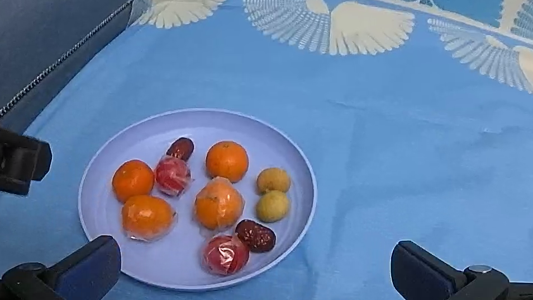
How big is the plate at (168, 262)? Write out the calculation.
Real size ≈ 19.8 cm
Opposite edges: (79, 199), (315, 199)
Size in the image = 315 − 79 = 236 px
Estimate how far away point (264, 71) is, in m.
0.521
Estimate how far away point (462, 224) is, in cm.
34.0
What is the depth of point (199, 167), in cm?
38.5
